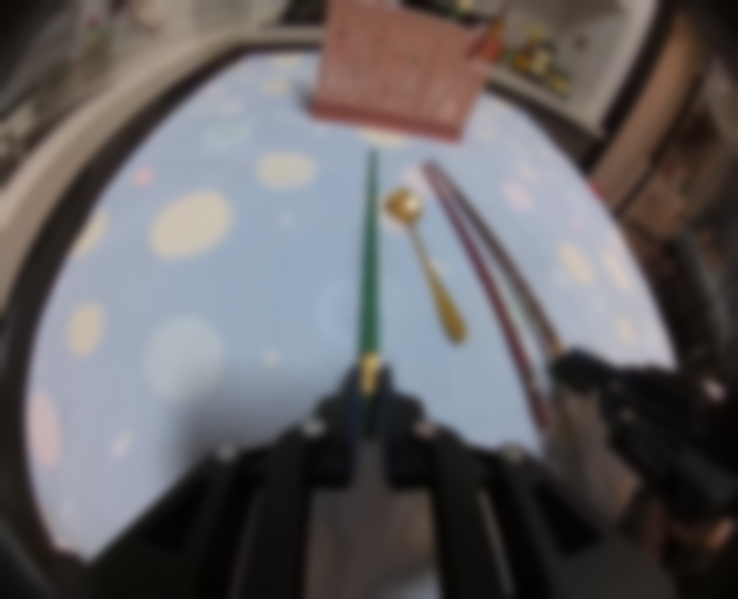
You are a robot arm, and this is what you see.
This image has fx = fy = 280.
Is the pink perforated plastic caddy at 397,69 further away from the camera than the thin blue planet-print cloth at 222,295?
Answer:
yes
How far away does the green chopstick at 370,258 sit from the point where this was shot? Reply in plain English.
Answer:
The camera is 17.1 cm from the green chopstick at 370,258.
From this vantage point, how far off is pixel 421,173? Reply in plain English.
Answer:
It's about 23.8 cm away.
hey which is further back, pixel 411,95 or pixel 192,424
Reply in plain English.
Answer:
Pixel 411,95 is deeper.
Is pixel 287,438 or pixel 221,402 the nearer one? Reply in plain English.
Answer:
Should be pixel 287,438.
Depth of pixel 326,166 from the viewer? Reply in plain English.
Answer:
Approximately 21.6 cm.
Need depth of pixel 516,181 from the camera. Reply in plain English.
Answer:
Estimated at 28.0 cm.
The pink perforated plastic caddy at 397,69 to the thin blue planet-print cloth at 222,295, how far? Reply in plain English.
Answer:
I get 26.2 cm.
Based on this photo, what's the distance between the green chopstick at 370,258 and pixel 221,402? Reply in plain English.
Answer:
About 11.6 cm, straight-line.
